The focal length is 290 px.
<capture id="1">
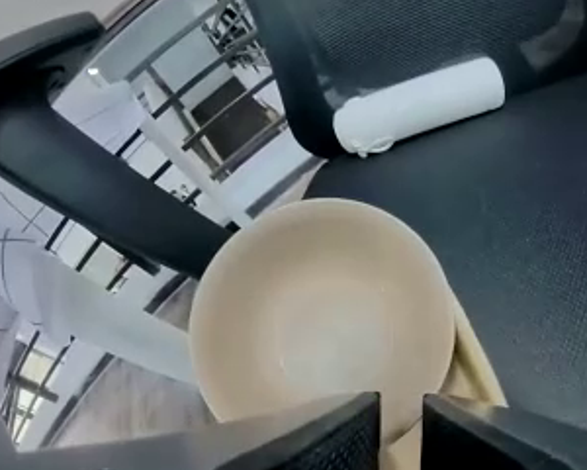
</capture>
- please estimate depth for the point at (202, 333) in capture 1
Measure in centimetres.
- 14.6 centimeters.
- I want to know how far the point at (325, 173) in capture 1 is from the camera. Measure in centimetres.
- 39.9 centimeters.
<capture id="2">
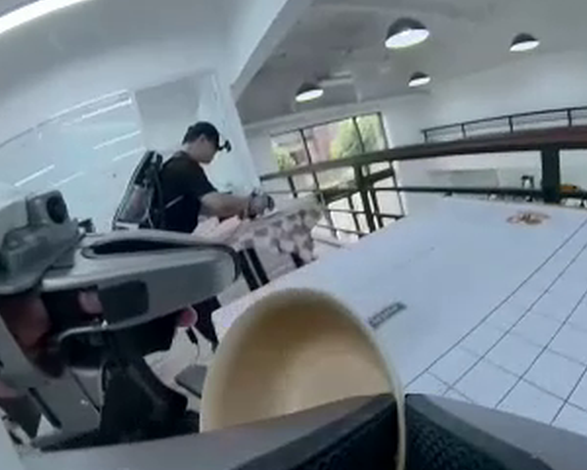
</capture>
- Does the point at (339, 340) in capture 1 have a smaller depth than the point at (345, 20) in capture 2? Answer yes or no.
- Yes.
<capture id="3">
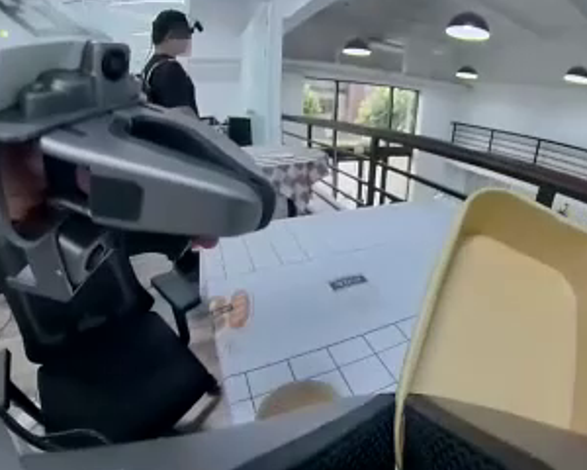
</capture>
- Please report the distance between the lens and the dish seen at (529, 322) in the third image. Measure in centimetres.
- 11.6 centimeters.
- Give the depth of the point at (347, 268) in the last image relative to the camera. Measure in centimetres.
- 73.0 centimeters.
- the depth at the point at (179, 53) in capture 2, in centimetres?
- 330.5 centimeters.
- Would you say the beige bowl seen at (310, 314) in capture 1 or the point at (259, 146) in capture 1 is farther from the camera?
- The point at (259, 146) in capture 1.
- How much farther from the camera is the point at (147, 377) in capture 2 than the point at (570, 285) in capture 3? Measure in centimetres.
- 86.9 centimeters.
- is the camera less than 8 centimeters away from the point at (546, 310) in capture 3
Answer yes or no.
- No.
